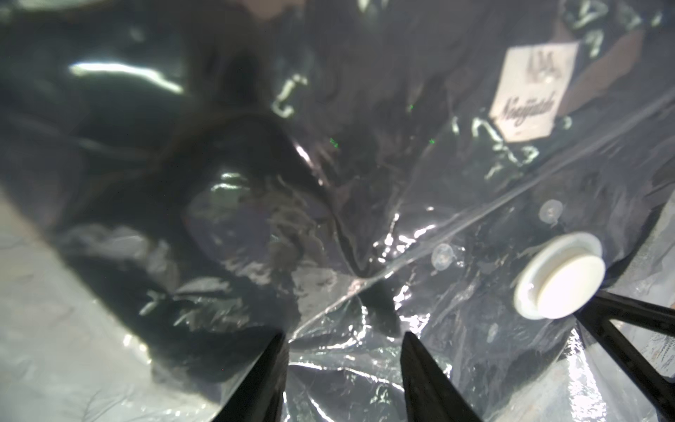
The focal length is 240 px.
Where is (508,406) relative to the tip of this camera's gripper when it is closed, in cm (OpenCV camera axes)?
(14.4, 10.9, 10.8)

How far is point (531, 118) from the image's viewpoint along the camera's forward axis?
6.8 centimetres

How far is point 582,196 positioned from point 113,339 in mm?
199

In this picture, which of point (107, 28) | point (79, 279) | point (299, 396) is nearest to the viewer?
point (107, 28)

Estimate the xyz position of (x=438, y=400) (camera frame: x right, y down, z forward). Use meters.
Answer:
(0.026, 0.047, 0.063)

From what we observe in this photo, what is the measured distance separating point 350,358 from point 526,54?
13.7 centimetres

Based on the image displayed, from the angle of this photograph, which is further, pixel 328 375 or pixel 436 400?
pixel 328 375

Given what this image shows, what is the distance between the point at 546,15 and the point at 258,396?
0.394ft

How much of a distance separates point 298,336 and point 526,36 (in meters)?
0.13

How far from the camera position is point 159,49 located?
0.167ft

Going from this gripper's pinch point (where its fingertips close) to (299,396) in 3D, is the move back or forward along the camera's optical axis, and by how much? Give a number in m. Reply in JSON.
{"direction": "forward", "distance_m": 0.028}

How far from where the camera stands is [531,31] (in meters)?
0.06

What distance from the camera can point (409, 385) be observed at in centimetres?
8.4

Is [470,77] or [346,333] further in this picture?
[346,333]

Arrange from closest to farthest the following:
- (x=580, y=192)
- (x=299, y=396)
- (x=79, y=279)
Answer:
(x=79, y=279), (x=580, y=192), (x=299, y=396)

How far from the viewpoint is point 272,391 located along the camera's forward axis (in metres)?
0.08

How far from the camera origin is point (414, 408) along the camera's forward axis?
0.263 feet

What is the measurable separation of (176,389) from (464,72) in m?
0.15

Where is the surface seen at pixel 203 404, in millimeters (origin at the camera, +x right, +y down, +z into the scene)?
(-64, 84, 109)

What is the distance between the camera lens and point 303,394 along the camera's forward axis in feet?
0.41

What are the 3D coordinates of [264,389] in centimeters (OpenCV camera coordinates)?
(-2.2, 4.8, 6.8)

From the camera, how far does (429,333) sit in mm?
133

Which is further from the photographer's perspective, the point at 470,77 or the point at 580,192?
the point at 580,192

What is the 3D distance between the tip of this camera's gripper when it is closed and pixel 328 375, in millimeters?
44

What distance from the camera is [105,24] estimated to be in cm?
4.8

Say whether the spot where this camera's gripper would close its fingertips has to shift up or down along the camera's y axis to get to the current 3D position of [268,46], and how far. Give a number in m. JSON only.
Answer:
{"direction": "up", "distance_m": 0.085}

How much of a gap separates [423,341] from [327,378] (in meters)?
0.06
